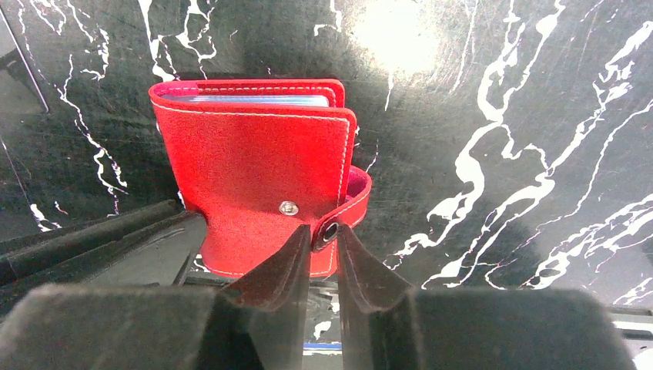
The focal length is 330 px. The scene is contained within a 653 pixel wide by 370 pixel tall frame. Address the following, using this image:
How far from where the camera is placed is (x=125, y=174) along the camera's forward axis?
158mm

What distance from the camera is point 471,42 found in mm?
129

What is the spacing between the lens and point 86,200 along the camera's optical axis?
0.546ft

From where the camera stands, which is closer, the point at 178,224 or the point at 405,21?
the point at 405,21

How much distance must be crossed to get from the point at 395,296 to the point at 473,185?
12.7 cm

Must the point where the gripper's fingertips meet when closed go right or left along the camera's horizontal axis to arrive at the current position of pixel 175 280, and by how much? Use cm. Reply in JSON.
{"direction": "left", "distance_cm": 6.6}

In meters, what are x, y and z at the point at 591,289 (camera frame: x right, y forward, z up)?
(0.208, 0.260, -0.080)

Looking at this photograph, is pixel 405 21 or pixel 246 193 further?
pixel 246 193

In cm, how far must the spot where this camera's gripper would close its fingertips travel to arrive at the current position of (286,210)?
2.0

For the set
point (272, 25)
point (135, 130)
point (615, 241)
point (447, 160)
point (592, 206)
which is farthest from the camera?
point (615, 241)

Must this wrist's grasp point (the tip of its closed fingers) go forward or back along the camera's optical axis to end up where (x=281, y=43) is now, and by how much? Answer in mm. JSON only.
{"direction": "back", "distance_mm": 24}

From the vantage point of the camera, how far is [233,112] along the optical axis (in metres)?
0.122

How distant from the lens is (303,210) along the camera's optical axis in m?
0.154

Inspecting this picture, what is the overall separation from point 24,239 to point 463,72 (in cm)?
19.4

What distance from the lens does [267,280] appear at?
8.4cm

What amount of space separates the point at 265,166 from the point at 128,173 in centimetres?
7.2

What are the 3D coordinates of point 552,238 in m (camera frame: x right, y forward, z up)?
(0.146, 0.214, -0.032)

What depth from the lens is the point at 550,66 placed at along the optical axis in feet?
0.453

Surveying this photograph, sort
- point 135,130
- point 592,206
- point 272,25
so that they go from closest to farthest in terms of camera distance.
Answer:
point 272,25 → point 135,130 → point 592,206

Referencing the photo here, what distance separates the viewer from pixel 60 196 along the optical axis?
0.164 metres

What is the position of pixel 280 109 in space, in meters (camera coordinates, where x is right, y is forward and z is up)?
(-0.017, 0.121, 0.028)

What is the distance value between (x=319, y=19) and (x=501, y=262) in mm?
198

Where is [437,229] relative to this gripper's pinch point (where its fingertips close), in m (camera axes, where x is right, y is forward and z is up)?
(0.068, 0.051, -0.005)

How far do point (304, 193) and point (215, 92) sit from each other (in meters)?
0.055

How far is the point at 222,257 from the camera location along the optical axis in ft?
0.585

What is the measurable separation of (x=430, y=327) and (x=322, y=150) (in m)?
0.106

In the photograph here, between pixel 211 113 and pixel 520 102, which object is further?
pixel 520 102
